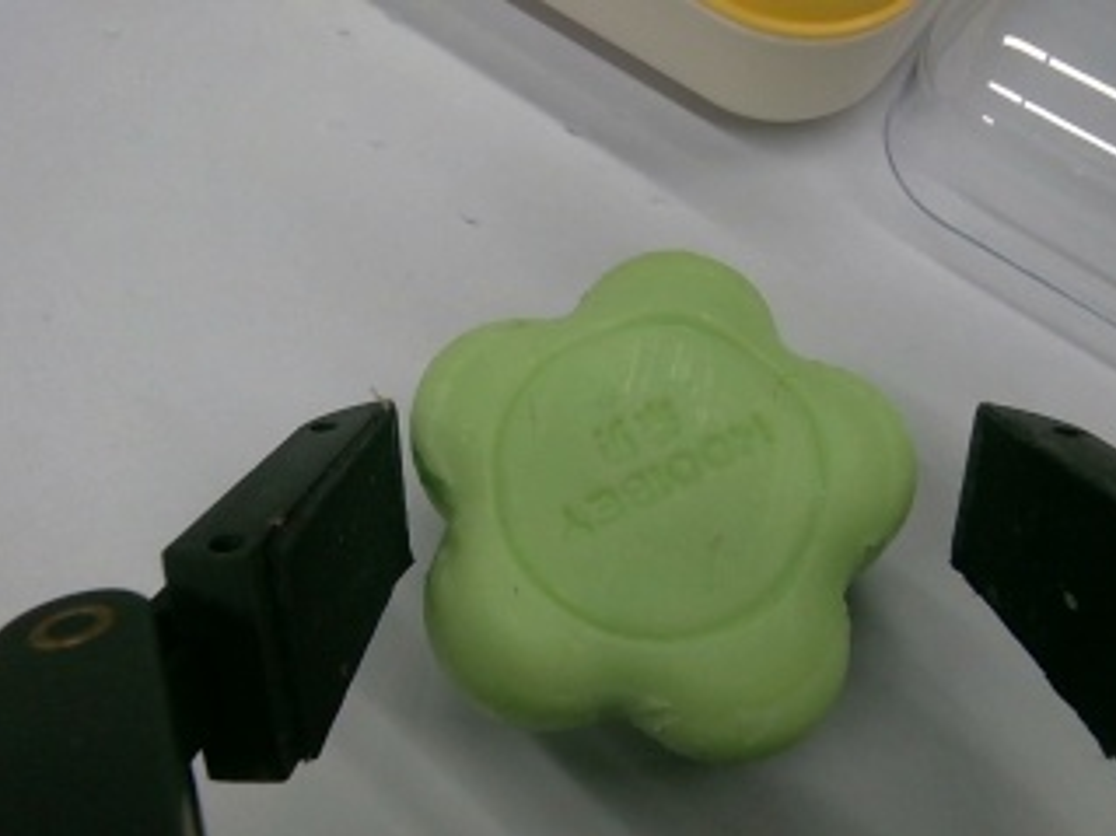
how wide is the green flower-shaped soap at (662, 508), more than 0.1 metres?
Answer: no
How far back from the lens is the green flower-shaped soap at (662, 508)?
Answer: It's about 86 millimetres away.
